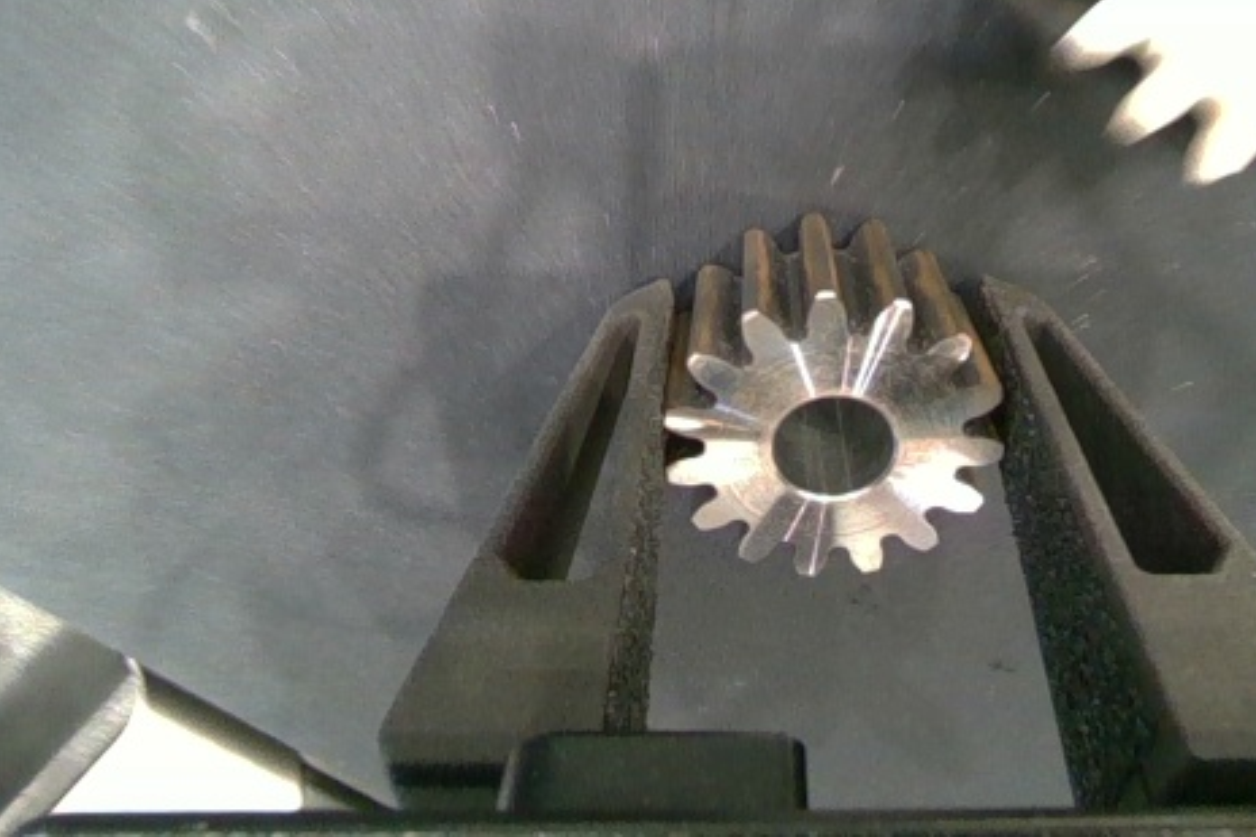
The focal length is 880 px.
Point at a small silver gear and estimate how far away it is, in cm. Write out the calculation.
Position in the image: (840, 445)
Edge pixels: (801, 573), (881, 225)
Span in the image = √((881 - 801)² + (573 - 225)²) = 357 px
Actual span ≈ 4.7 cm
Distance = focal length · actual span / span in the image = 880 · 4.7 / 357 = 11.6 cm
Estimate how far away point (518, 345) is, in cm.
12.9
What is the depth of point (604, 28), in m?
0.107
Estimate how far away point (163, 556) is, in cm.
15.1
